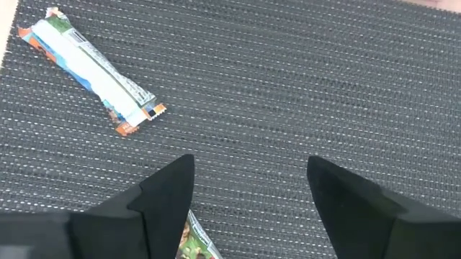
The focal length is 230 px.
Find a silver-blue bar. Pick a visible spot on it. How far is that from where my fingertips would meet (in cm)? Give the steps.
Where the fingertips would meet: at (252, 168), depth ≈ 10.9 cm
Silver-blue bar: at (97, 68), depth ≈ 17.9 cm
Ahead = object depth - fingertip depth = 17.9 - 10.9 = 7.0 cm
Right of the fingertips ≈ -11.4 cm
Down from the fingertips ≈ -6.6 cm
Straight-line distance = sqrt(ahead^2 + right^2 + down^2) = sqrt(7.0^2 + (-11.4)^2 + (-6.6)^2) = 14.9 cm
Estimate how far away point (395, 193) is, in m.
0.068
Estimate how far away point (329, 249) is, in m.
0.199
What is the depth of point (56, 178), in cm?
18.5
